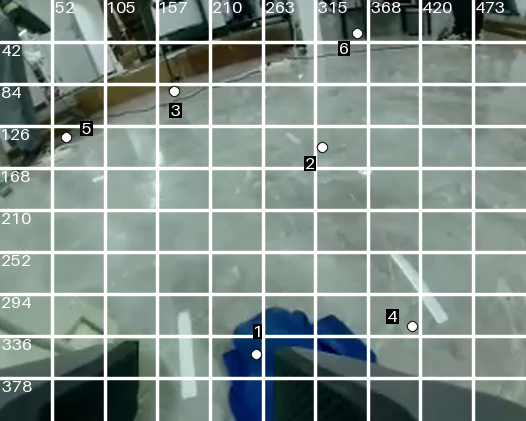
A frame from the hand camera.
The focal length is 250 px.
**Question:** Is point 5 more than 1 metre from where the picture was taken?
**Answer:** Yes.

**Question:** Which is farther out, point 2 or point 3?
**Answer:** Point 3.

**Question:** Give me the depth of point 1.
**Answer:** 0.277 metres.

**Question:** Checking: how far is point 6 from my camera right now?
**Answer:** 2.780 metres.

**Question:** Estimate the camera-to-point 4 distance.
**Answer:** 0.313 metres.

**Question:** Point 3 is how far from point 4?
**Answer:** 2.186 metres.

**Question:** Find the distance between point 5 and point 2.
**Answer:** 2.158 metres.

